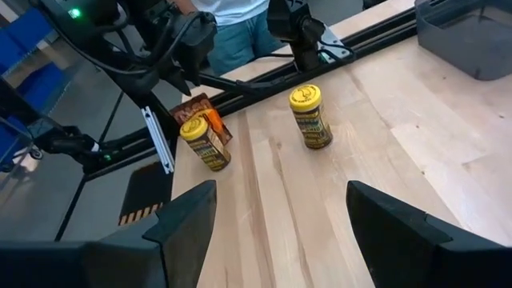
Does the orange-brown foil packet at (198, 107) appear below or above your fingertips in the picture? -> above
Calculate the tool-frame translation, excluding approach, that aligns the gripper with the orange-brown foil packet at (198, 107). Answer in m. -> left by 0.124, down by 0.051
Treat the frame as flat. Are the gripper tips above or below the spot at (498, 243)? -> above
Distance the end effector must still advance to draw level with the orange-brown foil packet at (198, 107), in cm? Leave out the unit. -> 39.1
